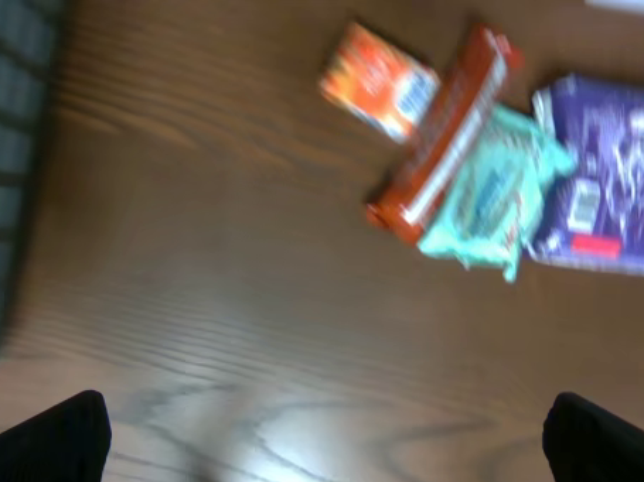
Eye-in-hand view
> To point the jaws dead-on at the orange snack packet at 380,84, how much should they move horizontally and vertically in the gripper frame in millimeters? Just the number. Positive means left and up.
[-41, 36]
